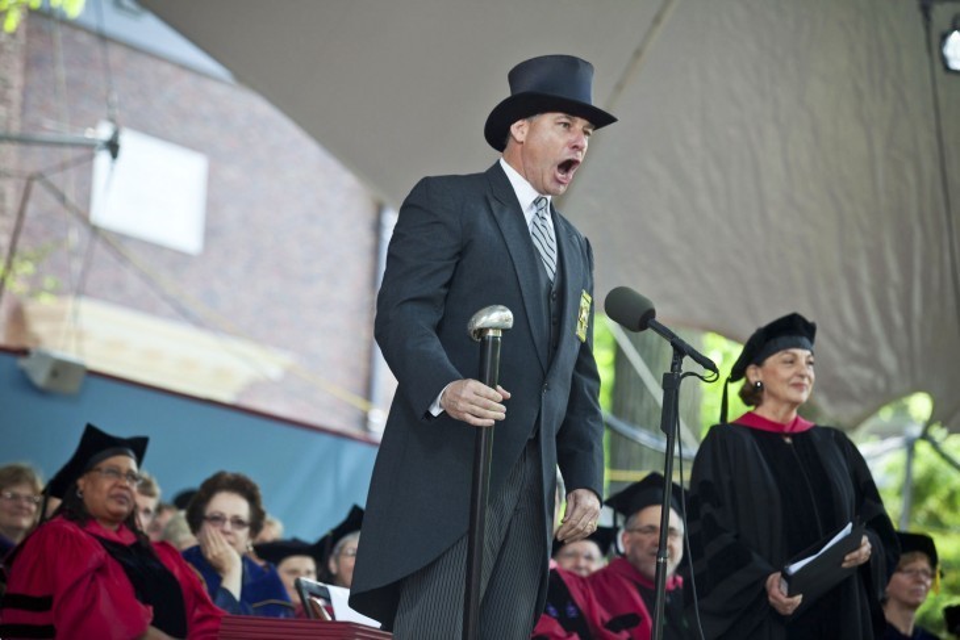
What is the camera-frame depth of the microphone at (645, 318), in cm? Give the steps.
Edge pixels: (604, 298), (718, 369)
Actual size across the line of sight ≈ 35.6 cm
Size in pixels = √((718 - 604)² + (369 - 298)²) = 134 px
Focal length ≈ 2990 px
Distance from the camera = focal length × actual size / size in pixels = 2990 × 35.6 / 134 = 794.4 cm
